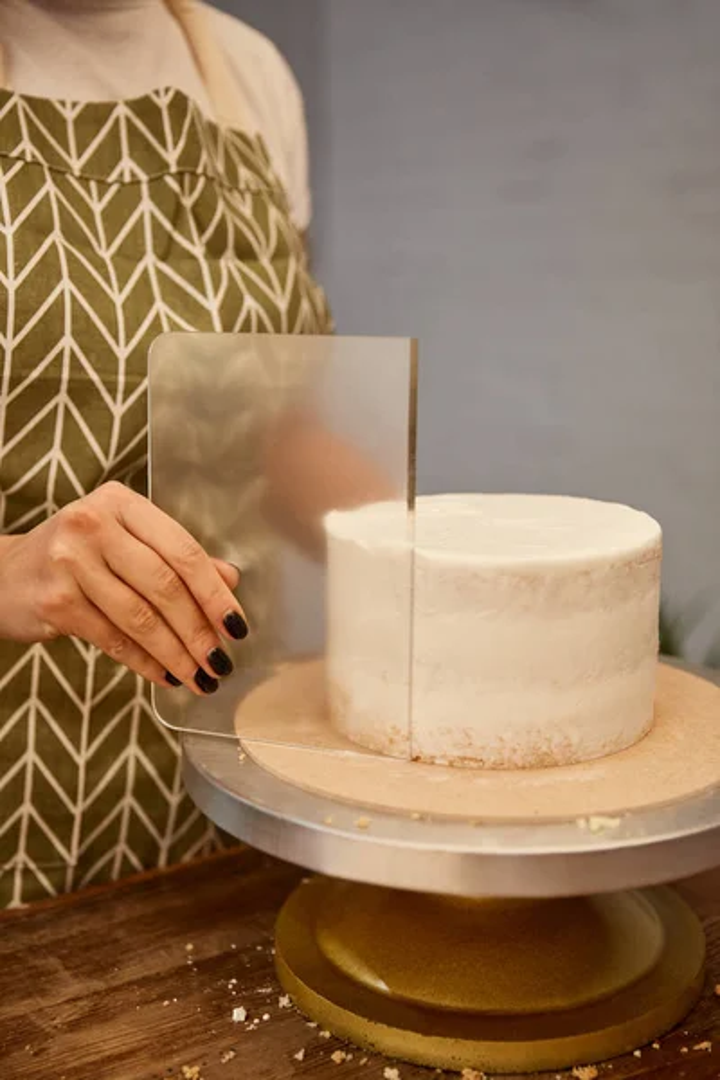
1. Judging by the image, how wide do you think the white frosting cake near (492, 629) is (mm)? Format: JSON
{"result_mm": 160}
2. Compute the real length of the gold cake stand base. In mm, please. Format: JSON
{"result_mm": 204}
